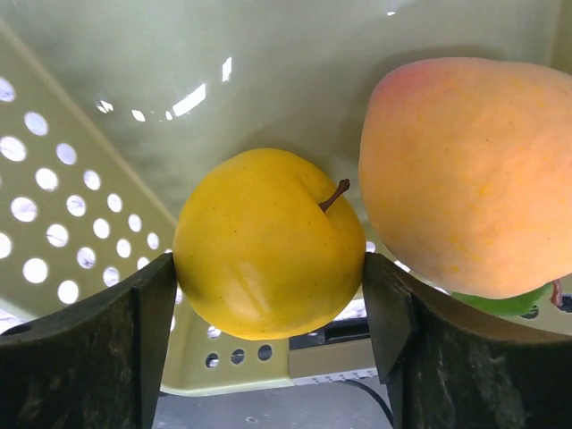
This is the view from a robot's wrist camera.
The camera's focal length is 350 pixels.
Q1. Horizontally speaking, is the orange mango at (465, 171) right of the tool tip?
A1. Yes

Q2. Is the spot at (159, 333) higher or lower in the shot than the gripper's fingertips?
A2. Lower

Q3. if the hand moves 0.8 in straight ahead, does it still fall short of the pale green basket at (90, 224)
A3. No

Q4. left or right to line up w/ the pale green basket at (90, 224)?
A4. Left

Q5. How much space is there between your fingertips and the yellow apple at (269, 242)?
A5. 35 mm

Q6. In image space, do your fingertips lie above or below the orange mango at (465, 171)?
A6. Below

